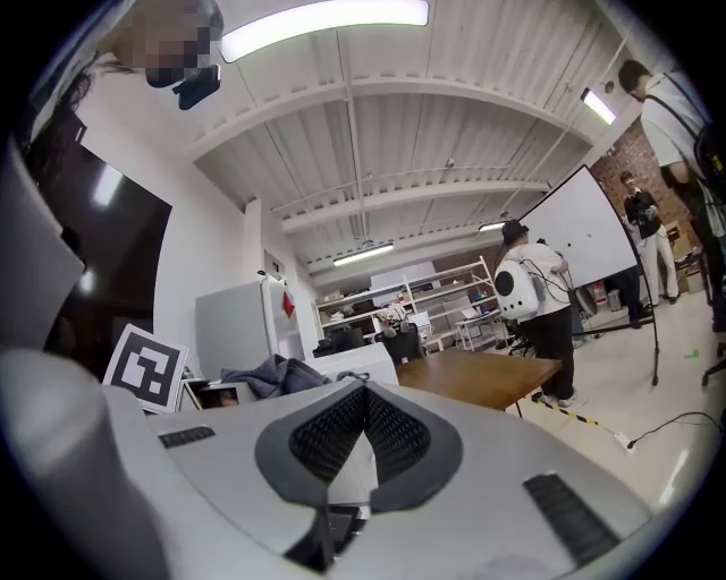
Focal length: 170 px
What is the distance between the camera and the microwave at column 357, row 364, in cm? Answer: Roughly 25 cm from the viewpoint.
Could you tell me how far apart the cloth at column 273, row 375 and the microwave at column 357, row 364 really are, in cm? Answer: approx 12 cm
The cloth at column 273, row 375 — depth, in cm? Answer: About 19 cm from the camera.
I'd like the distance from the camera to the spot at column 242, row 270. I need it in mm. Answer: 1537 mm.
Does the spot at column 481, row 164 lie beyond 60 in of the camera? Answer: yes
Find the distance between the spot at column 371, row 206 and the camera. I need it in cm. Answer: 238 cm.
